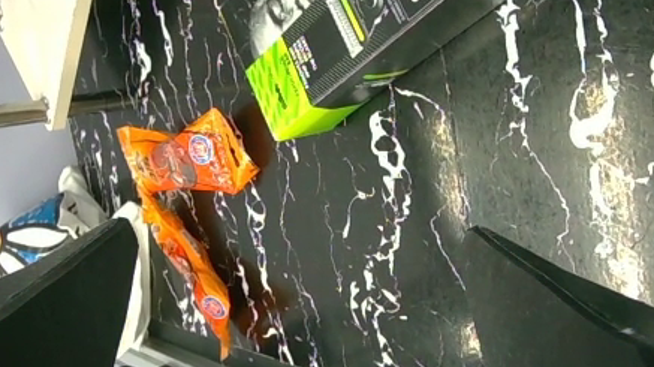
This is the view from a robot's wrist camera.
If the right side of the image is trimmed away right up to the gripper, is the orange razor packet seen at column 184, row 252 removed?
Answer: no
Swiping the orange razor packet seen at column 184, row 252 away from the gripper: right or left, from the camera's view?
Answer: left
